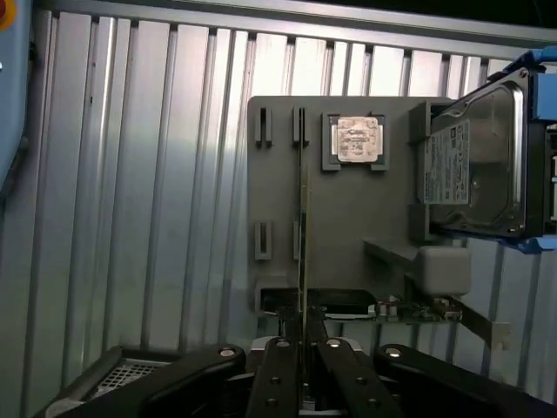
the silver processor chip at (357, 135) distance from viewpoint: 0.327 m.
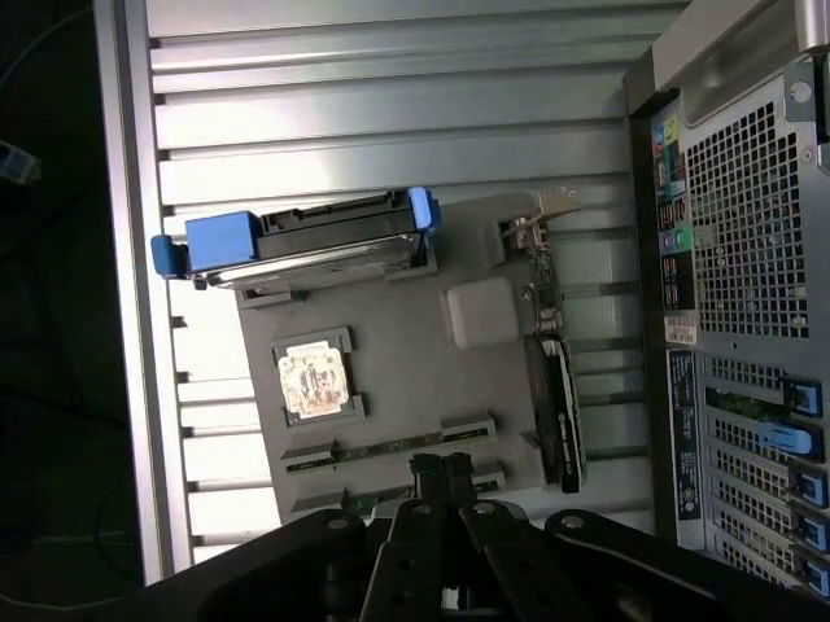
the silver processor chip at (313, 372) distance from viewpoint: 0.344 m.
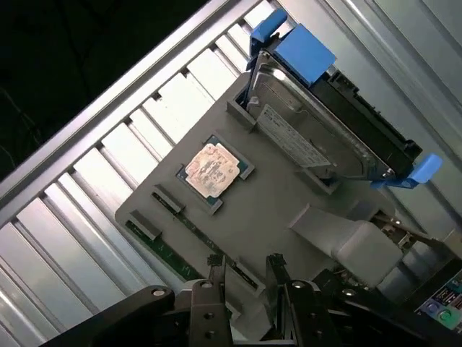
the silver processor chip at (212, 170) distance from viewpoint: 0.279 m.
